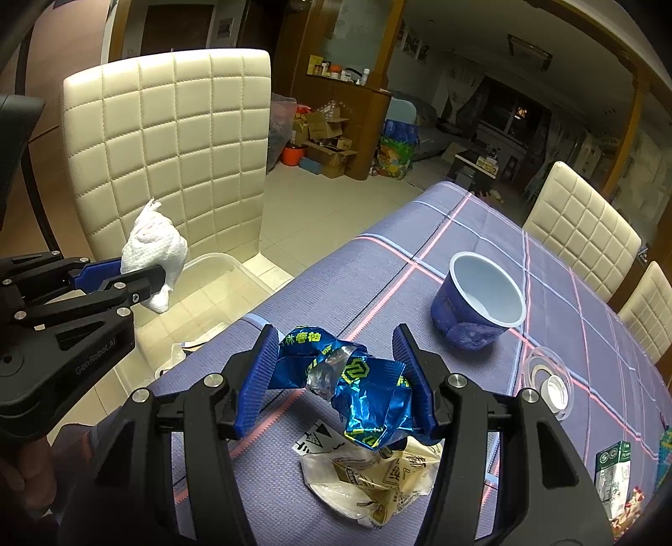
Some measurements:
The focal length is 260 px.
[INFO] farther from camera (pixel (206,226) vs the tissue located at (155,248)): pixel (206,226)
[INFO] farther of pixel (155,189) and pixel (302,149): pixel (302,149)
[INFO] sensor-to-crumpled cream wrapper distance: 91 mm
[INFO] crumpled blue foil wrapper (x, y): (356,389)
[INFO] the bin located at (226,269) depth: 427 mm
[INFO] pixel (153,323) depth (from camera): 449 mm
